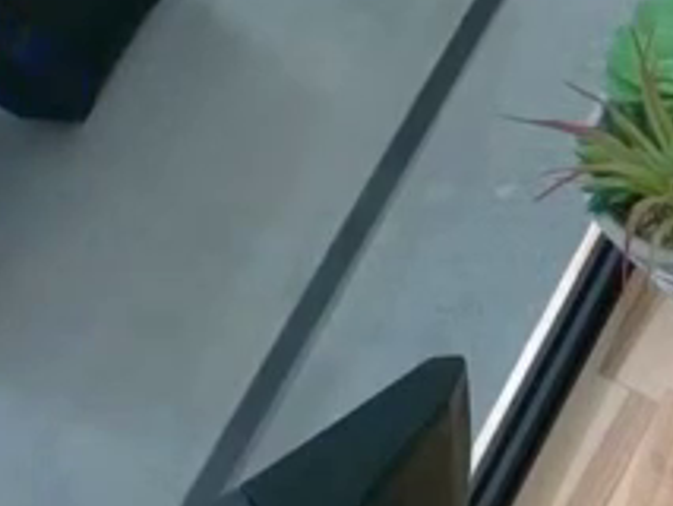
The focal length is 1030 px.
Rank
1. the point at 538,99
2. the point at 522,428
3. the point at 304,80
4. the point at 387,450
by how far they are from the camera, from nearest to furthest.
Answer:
the point at 387,450 → the point at 522,428 → the point at 538,99 → the point at 304,80

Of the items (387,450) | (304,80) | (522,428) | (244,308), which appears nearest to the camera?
(387,450)

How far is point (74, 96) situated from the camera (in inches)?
106.72

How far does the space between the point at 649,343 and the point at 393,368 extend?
1.26 metres

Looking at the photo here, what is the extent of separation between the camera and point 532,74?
6.149ft

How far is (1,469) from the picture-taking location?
92.85 inches

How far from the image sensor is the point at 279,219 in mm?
2149

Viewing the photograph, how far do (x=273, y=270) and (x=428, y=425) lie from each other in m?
2.01

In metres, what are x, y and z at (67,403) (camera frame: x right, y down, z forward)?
(-0.531, 0.308, 2.317)

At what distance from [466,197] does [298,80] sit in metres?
0.62

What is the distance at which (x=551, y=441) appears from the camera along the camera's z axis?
1.829ft

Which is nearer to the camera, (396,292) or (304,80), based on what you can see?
(396,292)

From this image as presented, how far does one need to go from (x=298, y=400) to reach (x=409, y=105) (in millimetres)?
607

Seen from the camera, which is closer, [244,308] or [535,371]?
[535,371]

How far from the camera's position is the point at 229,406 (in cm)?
201.2

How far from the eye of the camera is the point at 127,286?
236.6 centimetres

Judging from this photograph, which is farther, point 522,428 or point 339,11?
point 339,11

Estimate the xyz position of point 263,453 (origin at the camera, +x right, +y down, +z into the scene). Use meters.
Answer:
(-0.117, 0.353, 1.902)

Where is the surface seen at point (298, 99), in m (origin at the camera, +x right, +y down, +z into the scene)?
(-0.071, -0.331, 2.283)

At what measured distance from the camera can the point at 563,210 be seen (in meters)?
1.69

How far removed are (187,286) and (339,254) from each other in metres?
0.39

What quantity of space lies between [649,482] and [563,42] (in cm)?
146.5

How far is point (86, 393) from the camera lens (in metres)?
2.29
